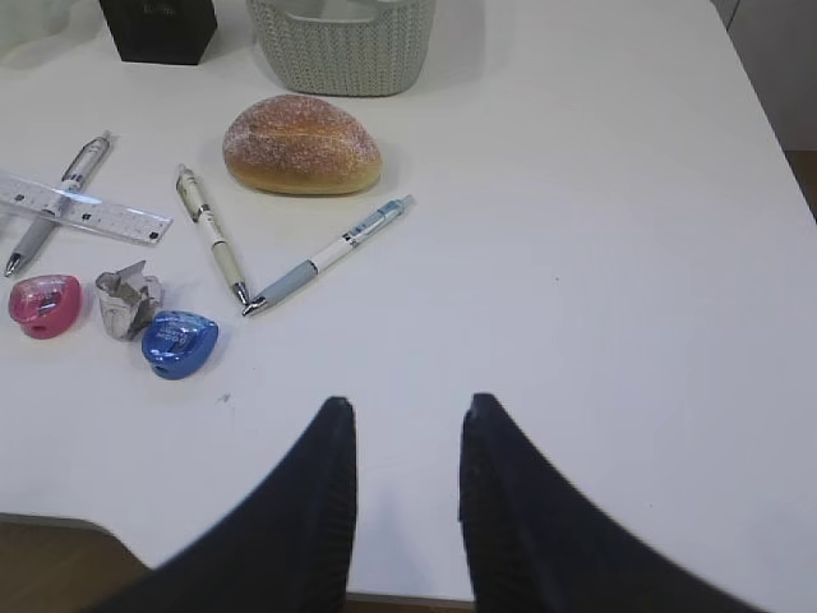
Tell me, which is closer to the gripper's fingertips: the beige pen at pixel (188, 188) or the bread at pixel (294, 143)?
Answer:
bread
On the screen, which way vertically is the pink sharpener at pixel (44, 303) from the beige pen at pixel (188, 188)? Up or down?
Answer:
down
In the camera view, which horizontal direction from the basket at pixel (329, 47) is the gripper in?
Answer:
right
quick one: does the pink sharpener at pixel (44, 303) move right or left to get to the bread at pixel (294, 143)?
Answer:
right
